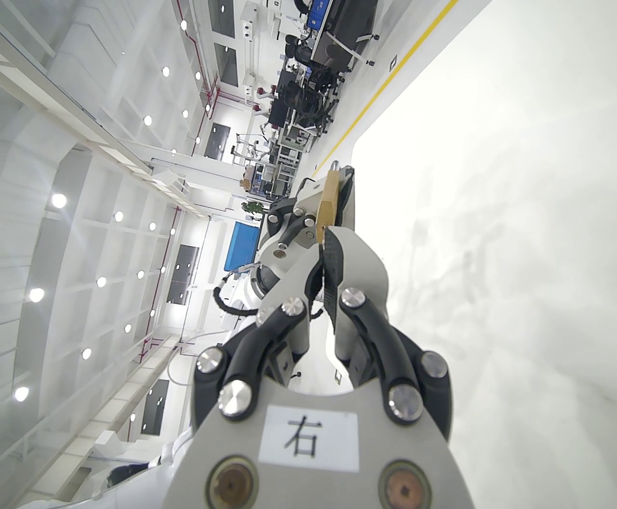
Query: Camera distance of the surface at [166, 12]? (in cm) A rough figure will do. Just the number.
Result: 364
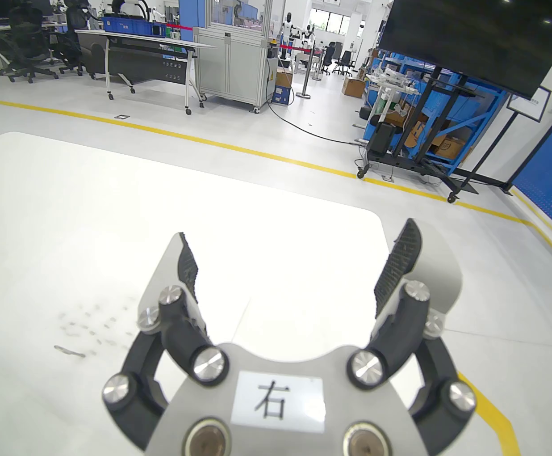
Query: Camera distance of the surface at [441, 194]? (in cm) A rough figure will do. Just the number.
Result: 203
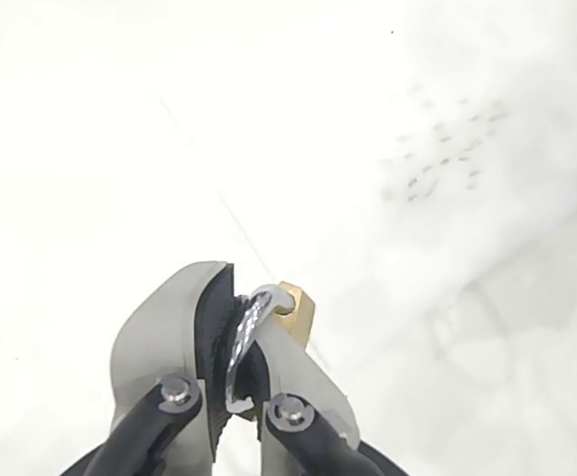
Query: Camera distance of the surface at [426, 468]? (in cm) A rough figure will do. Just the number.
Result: 25
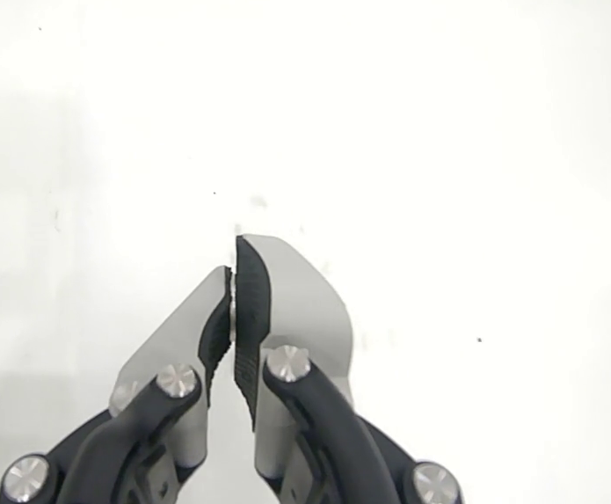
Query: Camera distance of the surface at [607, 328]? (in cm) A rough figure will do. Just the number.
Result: 22
